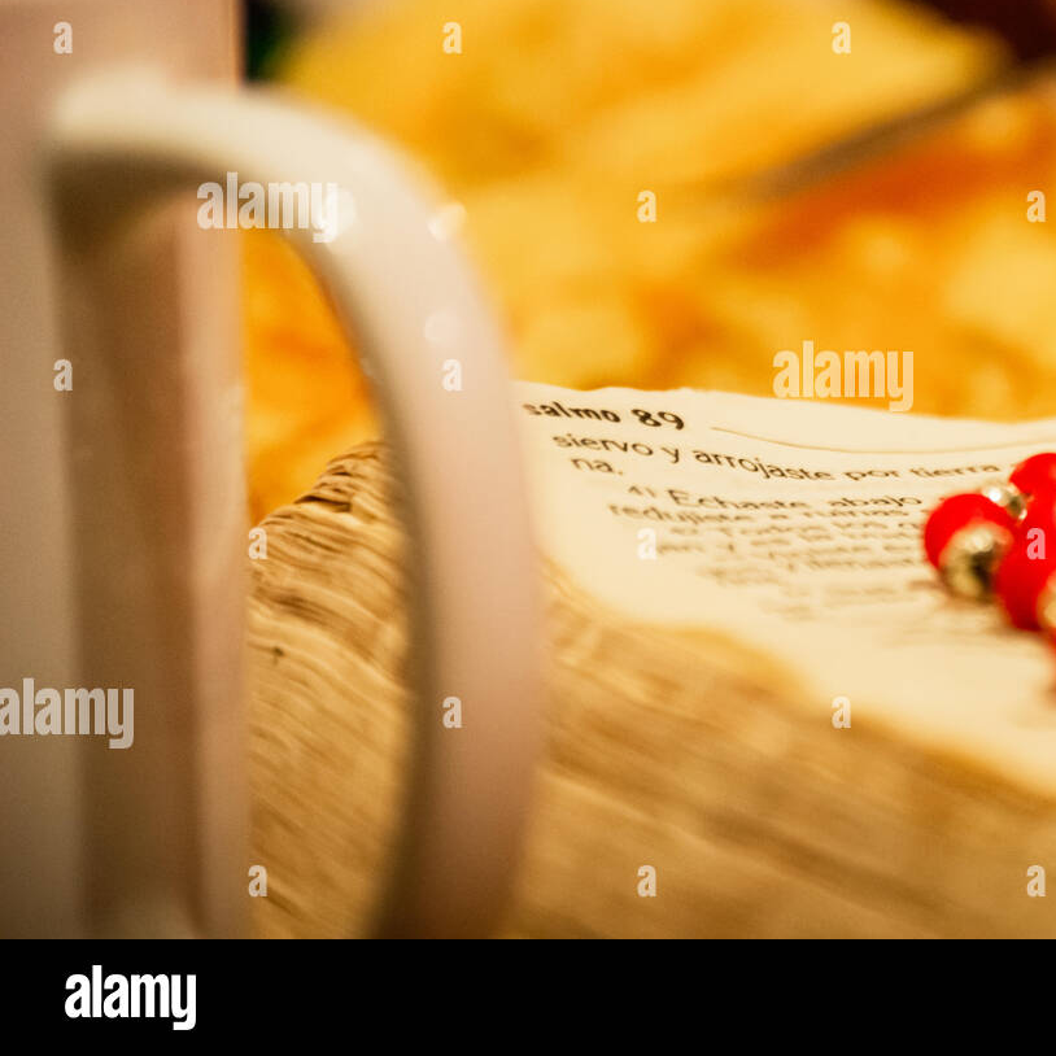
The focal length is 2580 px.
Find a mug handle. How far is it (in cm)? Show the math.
Location: (426, 444)
Edge pixels: (183, 87), (411, 930)
Size in the image = √((411 − 183)² + (930 − 87)²) = 873 px
Physical size ≈ 6.7 cm
Depth = focal length × physical size ÷ size in the image = 2580 × 6.7 ÷ 873 = 19.8 cm
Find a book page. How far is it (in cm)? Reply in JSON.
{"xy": [955, 666], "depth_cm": 24.1}
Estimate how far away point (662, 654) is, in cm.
24.0
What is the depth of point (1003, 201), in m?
0.41
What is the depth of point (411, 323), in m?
0.19
